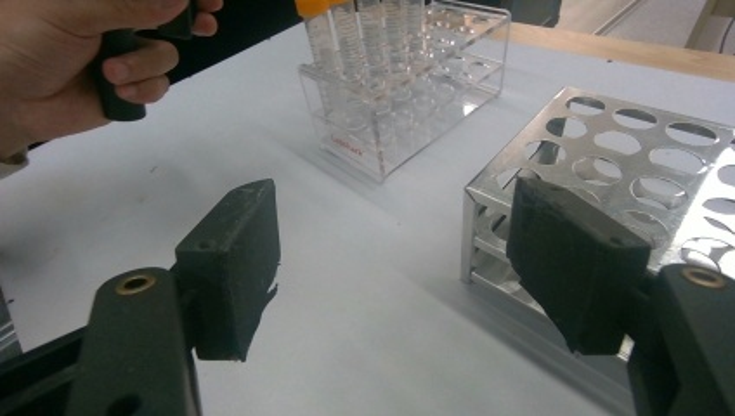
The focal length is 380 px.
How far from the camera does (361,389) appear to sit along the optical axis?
0.597ft

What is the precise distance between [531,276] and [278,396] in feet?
0.48

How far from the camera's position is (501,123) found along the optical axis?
1.032 ft

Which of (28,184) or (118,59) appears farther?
(28,184)

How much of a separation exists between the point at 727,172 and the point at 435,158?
0.564ft

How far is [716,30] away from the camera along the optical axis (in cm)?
115.0

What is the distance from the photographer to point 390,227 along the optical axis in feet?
0.82

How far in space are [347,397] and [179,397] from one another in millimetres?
151

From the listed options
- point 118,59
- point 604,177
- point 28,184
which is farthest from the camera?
point 28,184

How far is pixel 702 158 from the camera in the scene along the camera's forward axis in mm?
156

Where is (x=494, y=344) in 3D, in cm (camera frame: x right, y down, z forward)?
(6.4, 6.9, 18.9)

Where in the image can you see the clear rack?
[380, 113]

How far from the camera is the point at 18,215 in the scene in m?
0.31

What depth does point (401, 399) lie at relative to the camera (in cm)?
17.6

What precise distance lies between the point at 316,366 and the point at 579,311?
0.486 ft

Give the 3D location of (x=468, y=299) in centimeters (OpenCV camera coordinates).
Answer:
(5.6, 5.0, 20.8)

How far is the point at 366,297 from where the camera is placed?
21.8cm

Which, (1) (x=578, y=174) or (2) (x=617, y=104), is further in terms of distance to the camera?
(2) (x=617, y=104)
